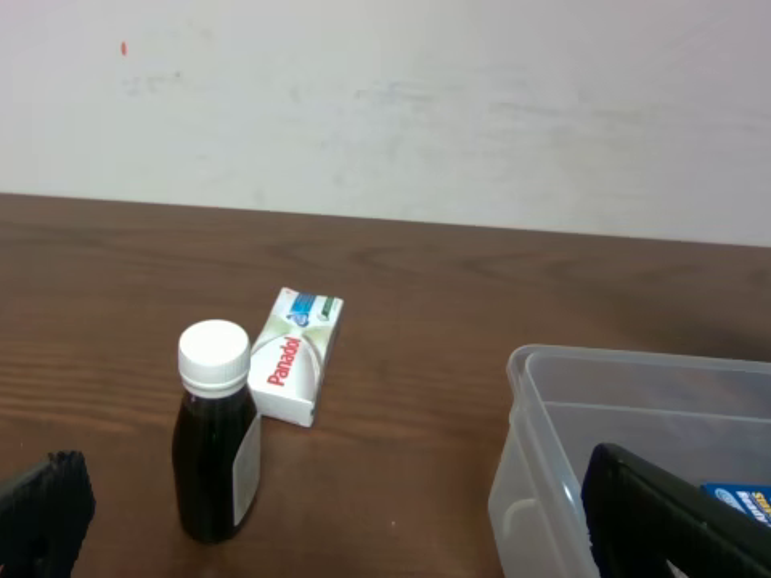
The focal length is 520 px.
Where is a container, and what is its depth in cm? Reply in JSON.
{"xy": [726, 419], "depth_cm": 26.5}
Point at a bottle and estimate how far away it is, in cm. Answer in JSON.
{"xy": [216, 440], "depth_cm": 22.3}
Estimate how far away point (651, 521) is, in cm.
7.6
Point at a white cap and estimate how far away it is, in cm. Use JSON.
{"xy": [212, 342], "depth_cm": 21.8}
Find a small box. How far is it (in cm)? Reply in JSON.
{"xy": [291, 354], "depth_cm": 34.6}
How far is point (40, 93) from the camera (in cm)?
54.9
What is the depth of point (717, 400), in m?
0.260
